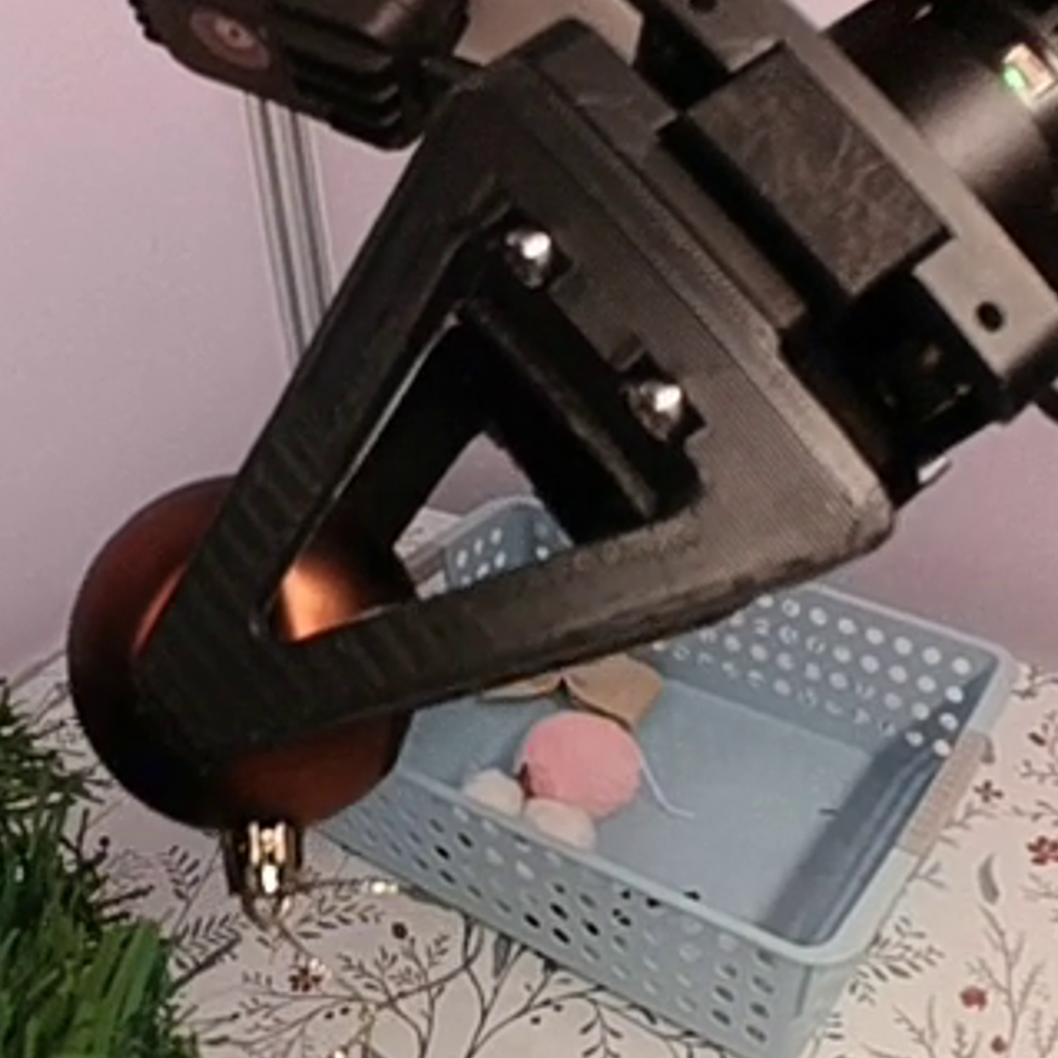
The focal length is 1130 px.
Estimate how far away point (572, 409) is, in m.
0.13
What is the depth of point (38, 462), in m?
0.68
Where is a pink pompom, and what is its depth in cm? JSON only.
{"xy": [578, 761], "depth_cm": 50.2}
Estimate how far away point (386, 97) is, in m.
0.16
